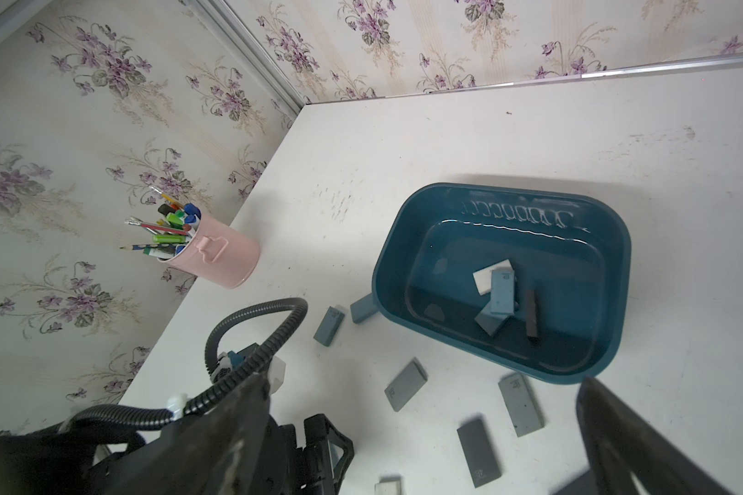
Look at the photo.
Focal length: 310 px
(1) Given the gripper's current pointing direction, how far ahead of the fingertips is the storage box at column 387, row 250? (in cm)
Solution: 25.4
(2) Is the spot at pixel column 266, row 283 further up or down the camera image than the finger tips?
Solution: up
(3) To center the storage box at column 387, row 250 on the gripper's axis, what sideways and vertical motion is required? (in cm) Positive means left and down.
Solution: 3.8, 11.1
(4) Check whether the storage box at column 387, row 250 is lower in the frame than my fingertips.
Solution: no
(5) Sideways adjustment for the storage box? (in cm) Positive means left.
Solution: 3.8
